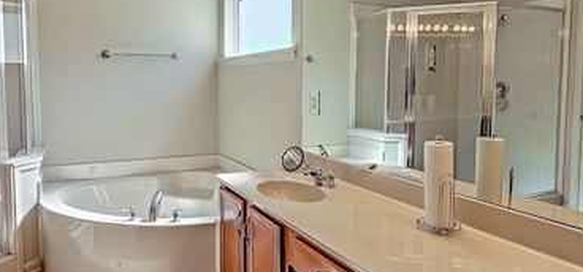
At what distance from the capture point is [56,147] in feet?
10.6

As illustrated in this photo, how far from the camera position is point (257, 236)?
6.22ft

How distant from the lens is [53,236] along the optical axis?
106 inches

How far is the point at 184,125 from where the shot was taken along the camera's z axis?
3704 millimetres

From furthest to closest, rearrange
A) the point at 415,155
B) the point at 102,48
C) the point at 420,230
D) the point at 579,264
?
the point at 102,48 > the point at 415,155 > the point at 420,230 > the point at 579,264

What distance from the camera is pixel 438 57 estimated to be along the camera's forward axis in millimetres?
1727

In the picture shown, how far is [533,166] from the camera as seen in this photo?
1423 millimetres

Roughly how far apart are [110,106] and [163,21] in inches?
32.7

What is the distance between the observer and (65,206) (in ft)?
9.20

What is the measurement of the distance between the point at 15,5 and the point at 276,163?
2.17 metres

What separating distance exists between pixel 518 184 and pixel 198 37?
2.83 meters

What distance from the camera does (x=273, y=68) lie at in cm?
281

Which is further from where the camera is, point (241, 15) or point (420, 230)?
point (241, 15)

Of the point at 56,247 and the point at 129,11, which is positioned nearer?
the point at 56,247

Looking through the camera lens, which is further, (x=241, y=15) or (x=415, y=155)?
(x=241, y=15)

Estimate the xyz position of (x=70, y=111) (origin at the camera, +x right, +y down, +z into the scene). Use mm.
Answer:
(-1735, -191, 3249)

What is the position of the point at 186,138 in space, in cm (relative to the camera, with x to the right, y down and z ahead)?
(-93, 2, 373)

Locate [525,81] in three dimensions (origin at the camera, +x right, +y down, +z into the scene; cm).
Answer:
(71, -17, 142)

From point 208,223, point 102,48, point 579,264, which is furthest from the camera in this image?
point 102,48

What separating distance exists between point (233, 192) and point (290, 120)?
0.66 meters

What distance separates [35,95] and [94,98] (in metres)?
0.43

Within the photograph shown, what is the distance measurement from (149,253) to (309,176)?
101cm

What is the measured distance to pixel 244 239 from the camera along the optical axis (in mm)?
2020
